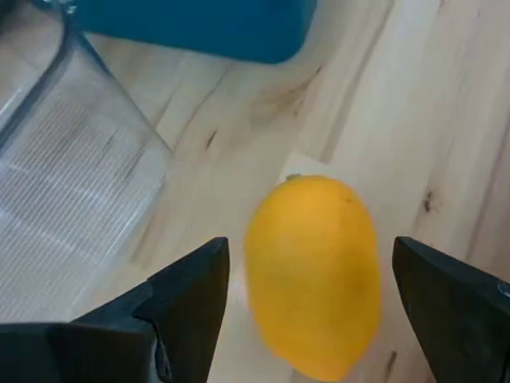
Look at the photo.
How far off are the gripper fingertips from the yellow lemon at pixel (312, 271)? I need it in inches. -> 0.3
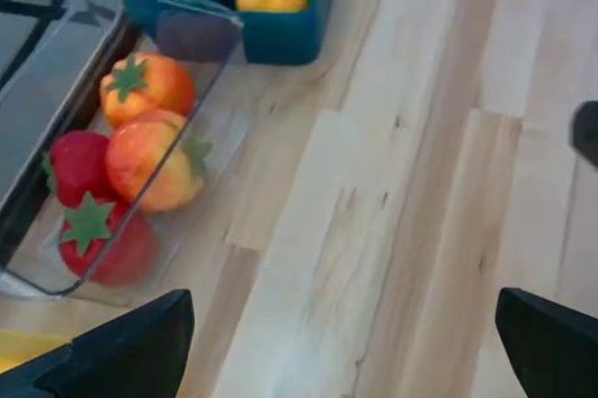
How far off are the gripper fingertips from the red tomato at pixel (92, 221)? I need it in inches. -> 10.0
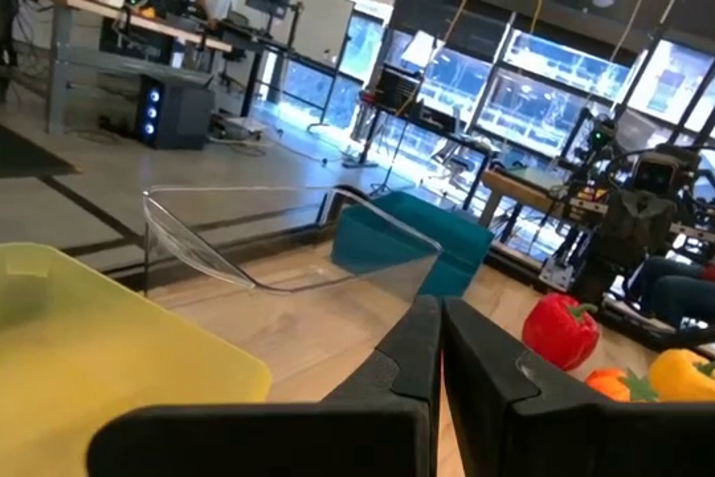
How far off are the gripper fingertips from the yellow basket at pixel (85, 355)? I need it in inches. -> 10.5
